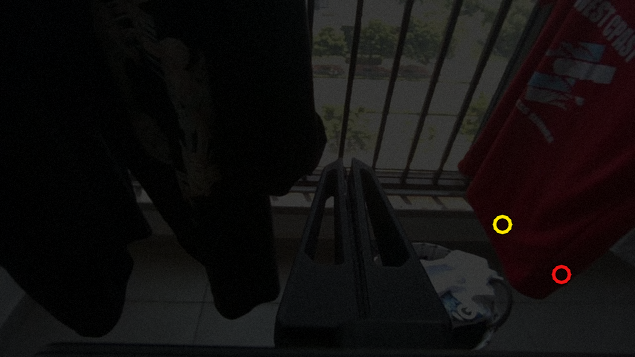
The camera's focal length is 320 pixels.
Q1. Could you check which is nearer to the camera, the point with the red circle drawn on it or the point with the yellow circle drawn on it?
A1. The point with the red circle drawn on it, I think.

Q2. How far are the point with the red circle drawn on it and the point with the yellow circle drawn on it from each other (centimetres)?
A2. That's roughly 13.2 centimetres.

